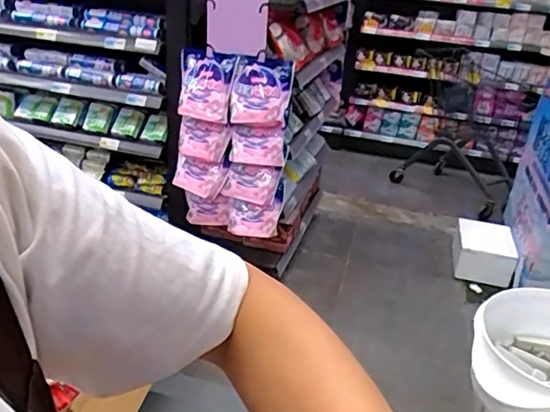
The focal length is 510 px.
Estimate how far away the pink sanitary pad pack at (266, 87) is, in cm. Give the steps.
Endpoints: (265, 58), (264, 126)
True size ≈ 24.0 cm
Size in pixels = √((265 − 264)² + (126 − 58)²) = 68 px
Distance = focal length × true size ÷ size in pixels = 510 × 24.0 ÷ 68 = 180.0 cm
